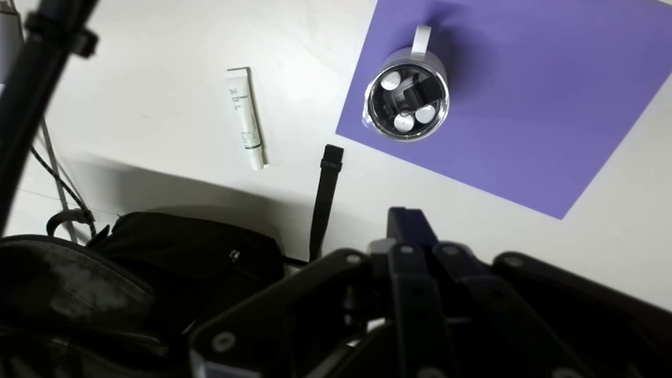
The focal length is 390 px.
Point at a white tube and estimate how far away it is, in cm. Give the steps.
Location: (244, 115)
Opposite edges: (237, 68), (255, 170)
Size in the image = sqrt((255 - 237)^2 + (170 - 68)^2) = 104 px
Actual size ≈ 14.4 cm
Distance = focal length * actual size / size in the image = 390 * 14.4 / 104 = 54.0 cm
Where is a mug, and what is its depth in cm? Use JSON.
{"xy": [408, 103], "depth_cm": 39.9}
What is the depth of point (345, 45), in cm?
47.6
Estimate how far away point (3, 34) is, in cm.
54.7
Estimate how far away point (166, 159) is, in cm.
62.0
